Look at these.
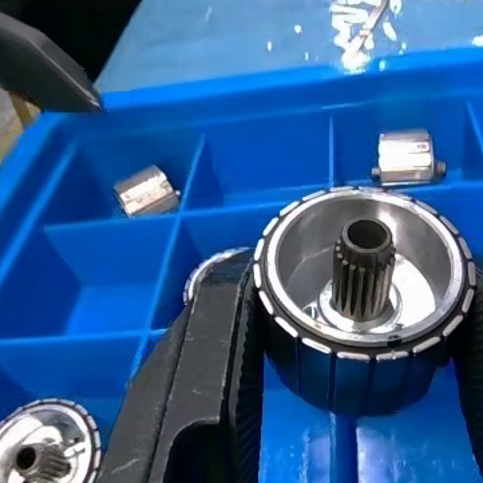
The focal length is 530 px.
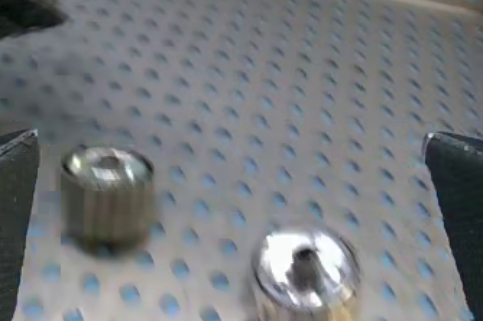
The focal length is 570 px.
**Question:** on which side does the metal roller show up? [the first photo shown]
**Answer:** right

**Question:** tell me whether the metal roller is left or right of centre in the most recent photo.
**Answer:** left

